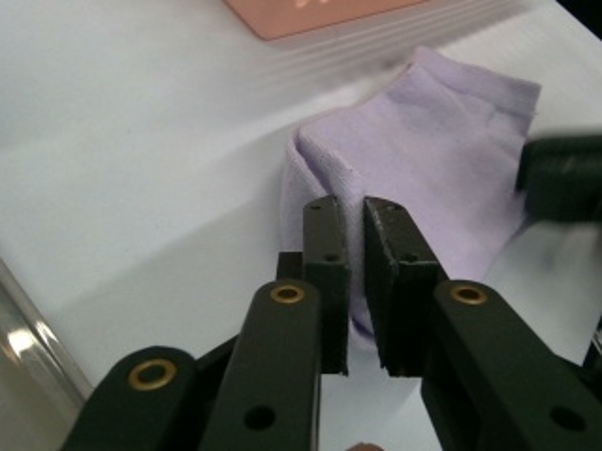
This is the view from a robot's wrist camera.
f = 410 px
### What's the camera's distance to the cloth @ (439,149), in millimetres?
176 mm.

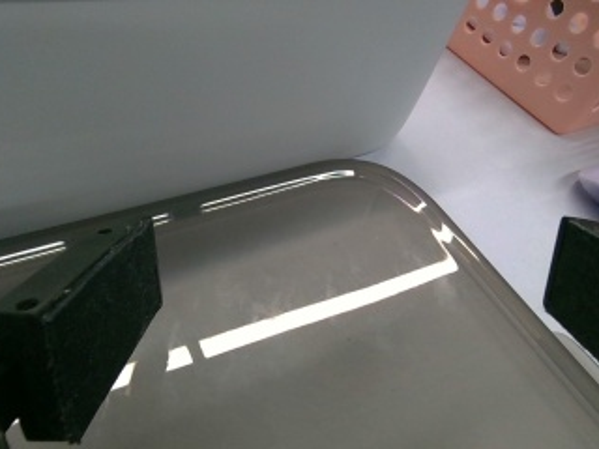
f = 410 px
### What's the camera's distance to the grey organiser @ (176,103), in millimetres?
112 mm.

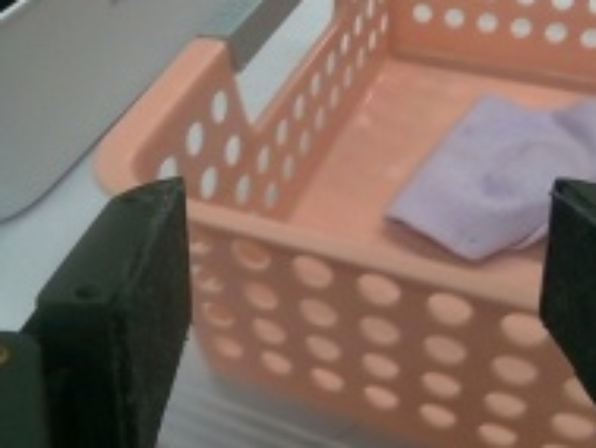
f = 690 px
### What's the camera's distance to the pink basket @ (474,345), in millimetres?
144 mm.

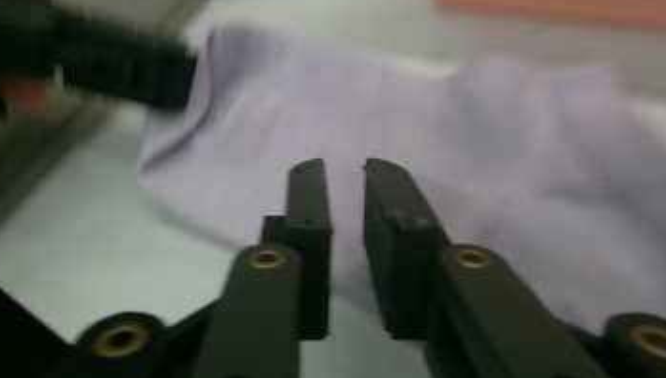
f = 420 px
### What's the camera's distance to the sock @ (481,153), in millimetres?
127 mm.

